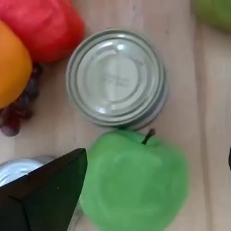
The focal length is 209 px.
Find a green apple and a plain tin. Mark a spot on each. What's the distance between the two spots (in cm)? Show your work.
Green apple: pixel (133, 183), depth ≈ 13.4 cm
Plain tin: pixel (115, 77), depth ≈ 16.1 cm
Offset in the image plane ≈ 7.5 cm
Depth offset = 16.1 - 13.4 = 2.7 cm
Straight-line distance = sqrt(offset in the image plane^2 + depth offset^2) = sqrt(7.5^2 + 2.7^2) = 8.0 cm
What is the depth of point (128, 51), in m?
0.163
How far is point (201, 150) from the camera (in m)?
0.187
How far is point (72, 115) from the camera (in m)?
0.207
